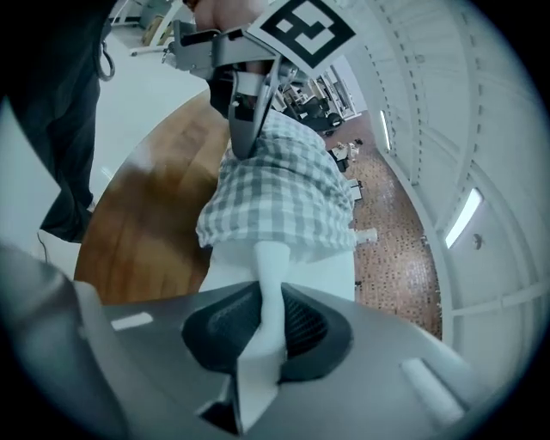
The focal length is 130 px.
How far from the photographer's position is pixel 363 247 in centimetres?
268.4

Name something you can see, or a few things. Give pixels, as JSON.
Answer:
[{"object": "pillowcase", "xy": [278, 189]}, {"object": "white spatula", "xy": [273, 266]}]
